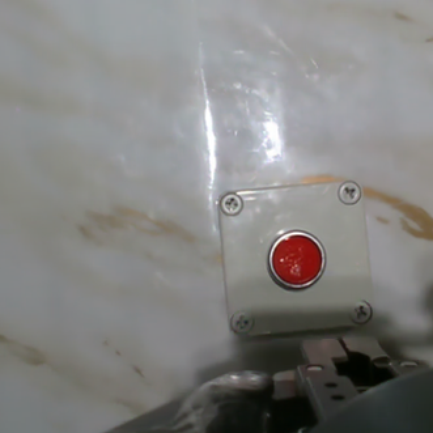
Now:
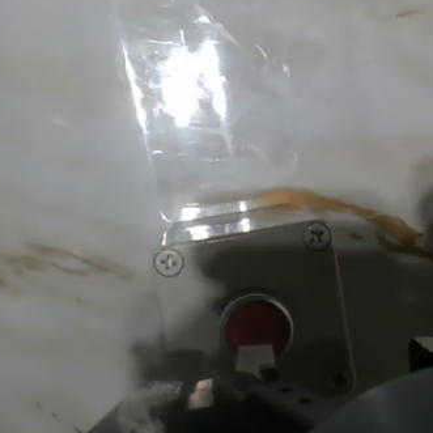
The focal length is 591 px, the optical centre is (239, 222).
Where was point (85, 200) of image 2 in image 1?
[161, 173]
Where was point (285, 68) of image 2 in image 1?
[332, 77]
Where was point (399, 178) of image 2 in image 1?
[422, 173]
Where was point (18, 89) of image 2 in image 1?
[118, 81]
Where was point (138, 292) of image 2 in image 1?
[196, 252]
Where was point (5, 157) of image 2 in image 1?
[102, 134]
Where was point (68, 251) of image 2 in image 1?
[143, 214]
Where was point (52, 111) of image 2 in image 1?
[142, 100]
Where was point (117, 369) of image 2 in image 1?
[173, 317]
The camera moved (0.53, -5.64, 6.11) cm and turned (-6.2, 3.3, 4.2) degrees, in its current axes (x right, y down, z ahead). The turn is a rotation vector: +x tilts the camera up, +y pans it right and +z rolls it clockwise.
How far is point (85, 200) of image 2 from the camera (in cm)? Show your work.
Match in image 1: (161, 173)
Lens distortion: small
Corrected for the turn = (161, 173) rotated by (6.2, -3.3, -4.2) degrees = (119, 114)
Disparity in y = 114 − 200 = -86 px
Pixels from centre = 114 − 222 = -108 px
Depth = (focal length × move down − pixels from centre × move ahead) / disparity = (591 × (-5.64) − (-108) × 6.11) / (-86) = (-3333.24 − (-659.88)) / (-86) = -2673.36 / (-86) = 31.1 cm
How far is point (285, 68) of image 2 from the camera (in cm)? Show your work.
Match in image 1: (332, 77)
Lens distortion: small
Corrected for the turn = (332, 77) rotated by (6.2, -3.3, -4.2) degrees = (286, 3)
Disparity in y = 3 − 68 = -65 px
Pixels from centre = 3 − 222 = -219 px
Depth = (focal length × move down − pixels from centre × move ahead) / disparity = (591 × (-5.64) − (-219) × 6.11) / (-65) = (-3333.24 − (-1338.09)) / (-65) = -1995.15 / (-65) = 30.7 cm
